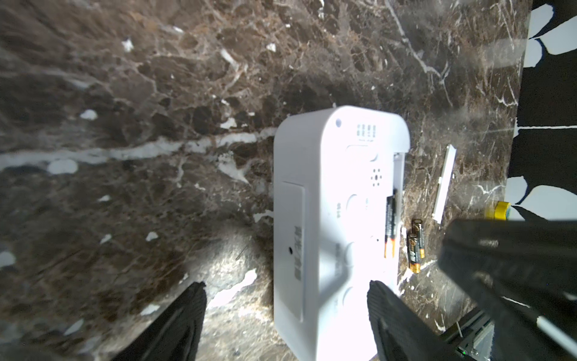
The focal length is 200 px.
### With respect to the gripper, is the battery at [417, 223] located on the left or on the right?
right

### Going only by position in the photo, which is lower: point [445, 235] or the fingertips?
the fingertips

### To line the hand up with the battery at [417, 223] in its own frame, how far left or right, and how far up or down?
right by 15.2 cm / down by 6.0 cm

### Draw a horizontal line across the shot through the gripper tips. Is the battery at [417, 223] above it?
yes

